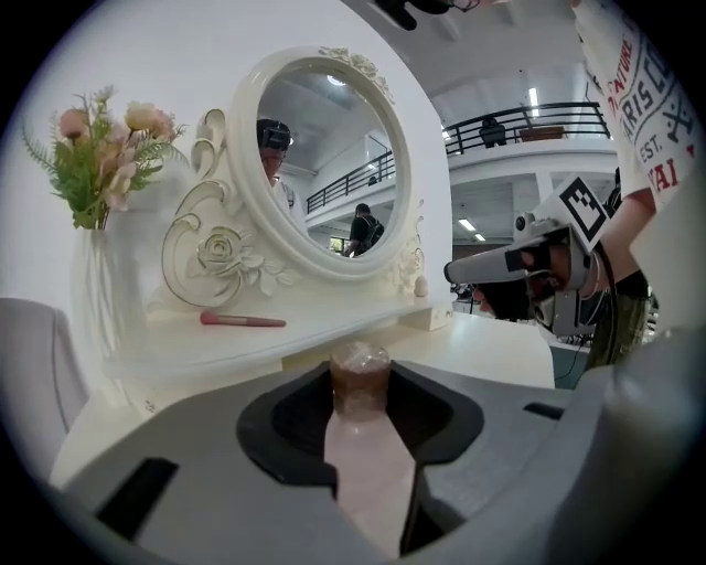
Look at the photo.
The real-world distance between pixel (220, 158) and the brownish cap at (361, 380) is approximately 32.9 cm.
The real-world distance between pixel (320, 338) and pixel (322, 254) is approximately 16.7 cm.
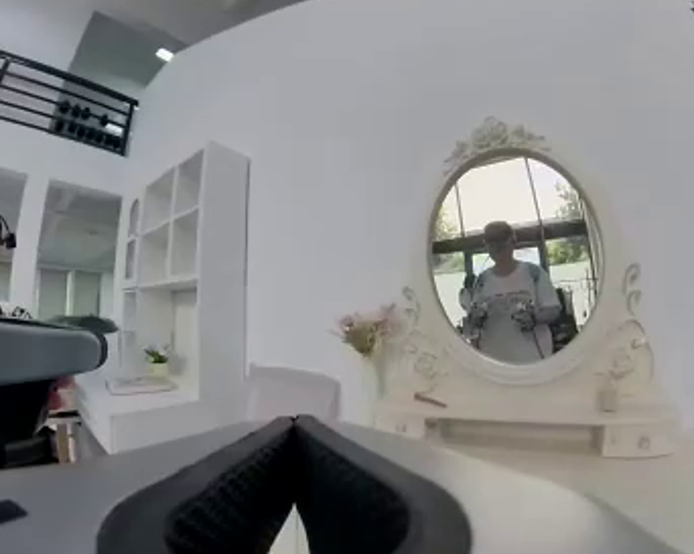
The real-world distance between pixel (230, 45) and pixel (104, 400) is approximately 239.2 cm.
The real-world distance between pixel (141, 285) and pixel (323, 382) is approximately 120.2 cm.
